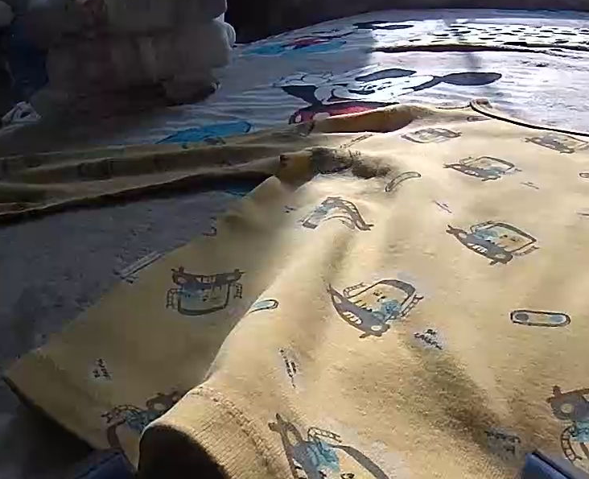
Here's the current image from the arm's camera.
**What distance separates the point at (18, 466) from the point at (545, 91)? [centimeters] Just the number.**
45.5

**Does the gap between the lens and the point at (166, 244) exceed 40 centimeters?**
no

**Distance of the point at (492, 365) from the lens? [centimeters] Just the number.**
16.4

